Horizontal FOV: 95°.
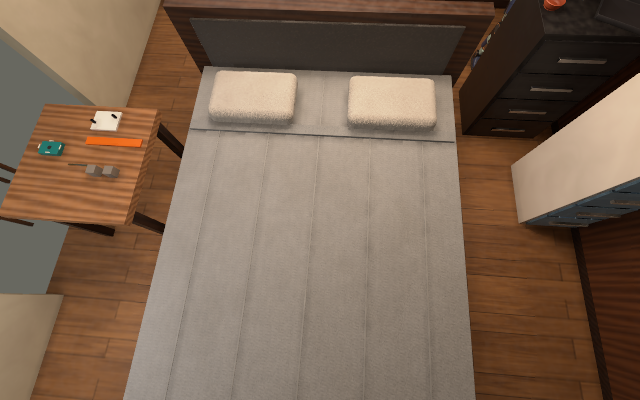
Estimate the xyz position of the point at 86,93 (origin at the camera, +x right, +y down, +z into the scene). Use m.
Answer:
(-1.861, -0.849, 2.350)

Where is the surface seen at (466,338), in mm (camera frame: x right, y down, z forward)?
(757, 716, 1524)

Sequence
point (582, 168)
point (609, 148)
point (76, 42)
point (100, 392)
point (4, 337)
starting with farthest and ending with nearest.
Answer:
1. point (76, 42)
2. point (100, 392)
3. point (4, 337)
4. point (582, 168)
5. point (609, 148)

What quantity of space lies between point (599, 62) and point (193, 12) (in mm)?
2374

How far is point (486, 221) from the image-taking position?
92.03 inches

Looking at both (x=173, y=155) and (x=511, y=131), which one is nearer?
(x=511, y=131)

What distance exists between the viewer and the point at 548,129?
2573 mm

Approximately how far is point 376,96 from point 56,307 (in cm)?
276.6

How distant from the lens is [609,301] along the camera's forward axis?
1.941 meters

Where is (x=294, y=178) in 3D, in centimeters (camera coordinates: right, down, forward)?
(-15.9, -13.4, 183.4)

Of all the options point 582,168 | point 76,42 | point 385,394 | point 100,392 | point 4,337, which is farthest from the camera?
point 76,42

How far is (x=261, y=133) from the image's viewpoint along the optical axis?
76.45 inches

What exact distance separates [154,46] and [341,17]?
7.546 ft

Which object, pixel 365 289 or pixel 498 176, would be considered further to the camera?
pixel 498 176

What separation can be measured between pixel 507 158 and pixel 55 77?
3571 mm

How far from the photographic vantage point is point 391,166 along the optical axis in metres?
1.839

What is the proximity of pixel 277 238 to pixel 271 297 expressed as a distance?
1.073 ft

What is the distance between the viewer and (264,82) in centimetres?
191.0

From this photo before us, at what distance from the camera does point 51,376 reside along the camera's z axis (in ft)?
6.858

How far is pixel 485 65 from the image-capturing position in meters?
2.234

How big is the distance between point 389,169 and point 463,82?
1580mm

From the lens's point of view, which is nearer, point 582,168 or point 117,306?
point 582,168

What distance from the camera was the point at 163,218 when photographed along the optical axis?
7.976 ft
